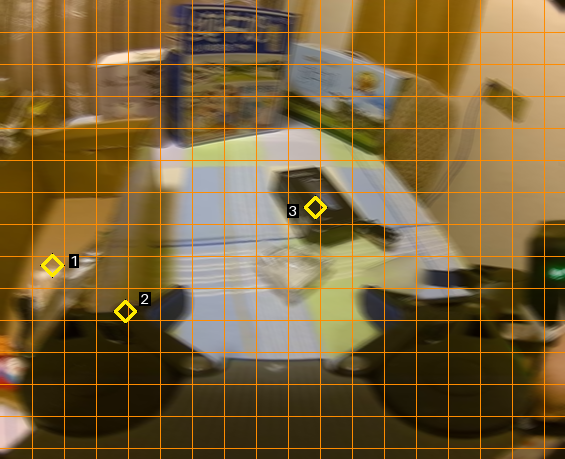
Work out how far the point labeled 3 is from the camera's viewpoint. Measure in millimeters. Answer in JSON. {"result_mm": 350}
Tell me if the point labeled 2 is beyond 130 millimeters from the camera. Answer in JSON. {"result": false}
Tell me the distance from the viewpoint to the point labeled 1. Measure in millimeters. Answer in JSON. {"result_mm": 249}
